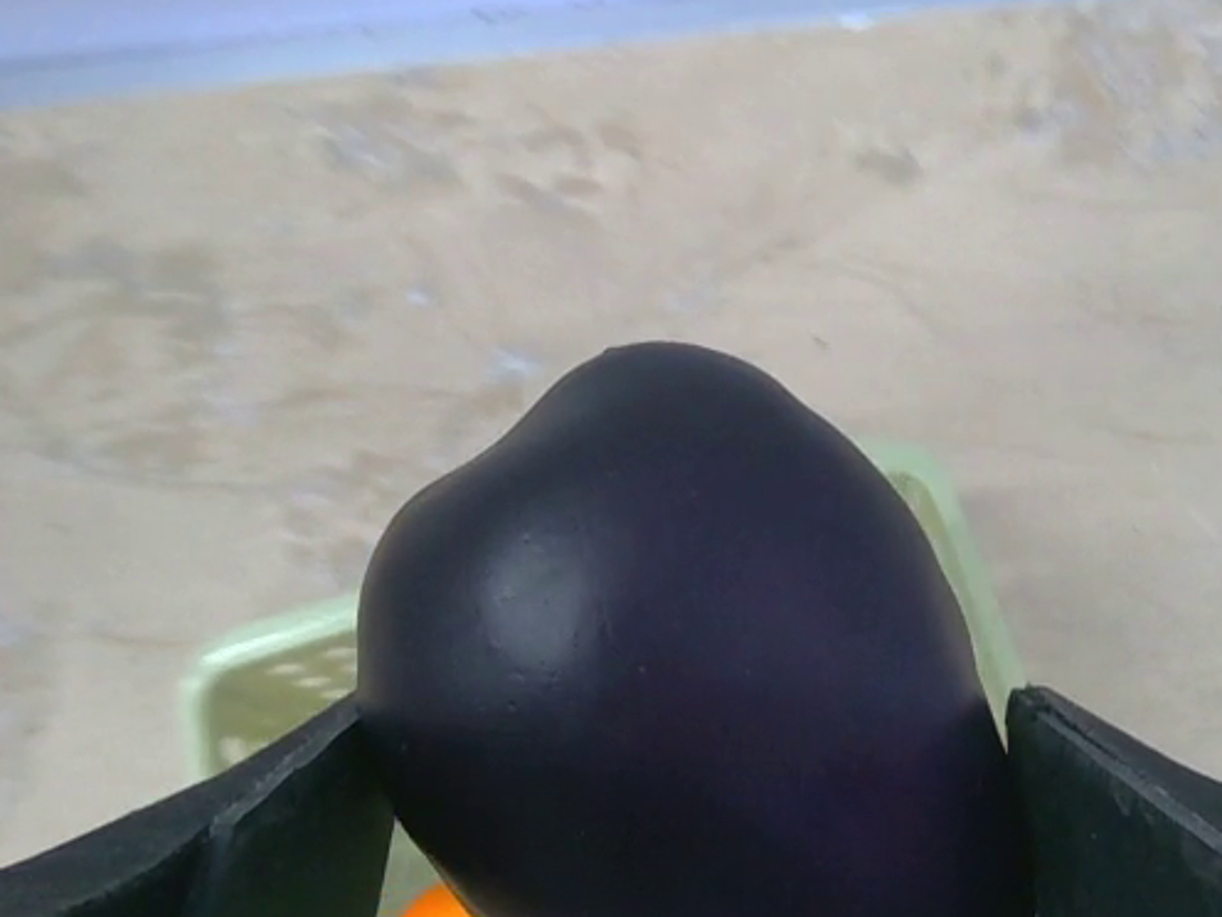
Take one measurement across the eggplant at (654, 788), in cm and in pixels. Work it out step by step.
Physical size: about 6.6 cm
Opposite edges: (432, 860), (978, 684)
Size in pixels = sqrt((978 - 432)^2 + (860 - 684)^2) = 574 px
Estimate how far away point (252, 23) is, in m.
0.450
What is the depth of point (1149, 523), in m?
0.355
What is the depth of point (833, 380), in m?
0.379
